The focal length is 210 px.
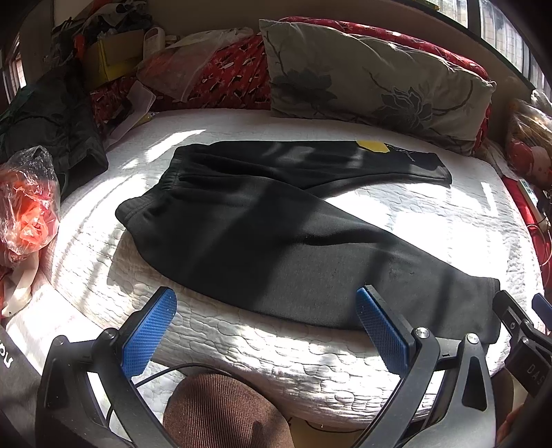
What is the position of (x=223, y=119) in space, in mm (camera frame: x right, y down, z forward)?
(-116, -297, 525)

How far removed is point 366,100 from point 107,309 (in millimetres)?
734

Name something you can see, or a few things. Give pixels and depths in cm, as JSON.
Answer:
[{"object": "black fleece pants", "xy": [276, 234], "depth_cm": 26.8}, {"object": "grey floral pillow", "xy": [373, 82], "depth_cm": 40.9}]

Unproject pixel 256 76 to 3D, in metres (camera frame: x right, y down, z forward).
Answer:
(-0.031, -0.477, 0.553)

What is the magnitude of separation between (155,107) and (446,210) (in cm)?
102.8

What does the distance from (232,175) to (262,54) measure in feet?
1.569

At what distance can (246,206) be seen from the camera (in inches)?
11.69

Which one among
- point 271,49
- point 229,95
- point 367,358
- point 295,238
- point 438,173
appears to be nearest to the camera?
point 367,358

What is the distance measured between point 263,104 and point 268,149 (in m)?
0.335

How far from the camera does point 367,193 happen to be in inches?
12.17

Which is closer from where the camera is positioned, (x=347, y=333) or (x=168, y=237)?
(x=347, y=333)

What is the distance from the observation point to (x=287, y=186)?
1.019 feet

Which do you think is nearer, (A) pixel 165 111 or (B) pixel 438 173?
(B) pixel 438 173

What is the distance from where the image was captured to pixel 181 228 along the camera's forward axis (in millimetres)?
278

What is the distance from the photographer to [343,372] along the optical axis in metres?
0.175

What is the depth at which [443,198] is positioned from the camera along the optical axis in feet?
0.999

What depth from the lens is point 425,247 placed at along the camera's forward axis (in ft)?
0.806

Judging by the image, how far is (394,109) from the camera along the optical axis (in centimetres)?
44.8
